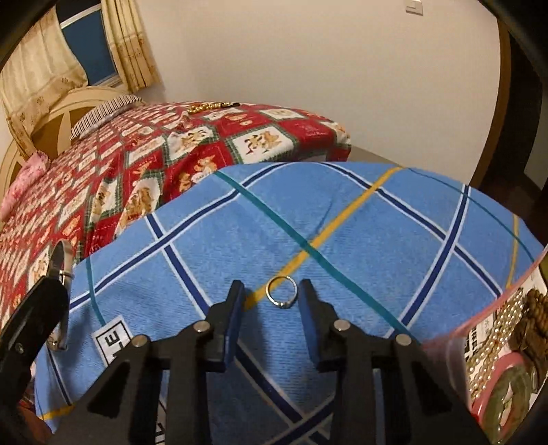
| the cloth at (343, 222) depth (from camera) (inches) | 5.6 |
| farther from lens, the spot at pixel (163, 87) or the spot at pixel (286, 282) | spot at pixel (163, 87) |
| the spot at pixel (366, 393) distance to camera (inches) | 1.7 |
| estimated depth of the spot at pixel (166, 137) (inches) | 12.7 |
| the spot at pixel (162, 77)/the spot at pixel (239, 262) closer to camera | spot at pixel (239, 262) |
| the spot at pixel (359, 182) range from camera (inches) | 6.4 |
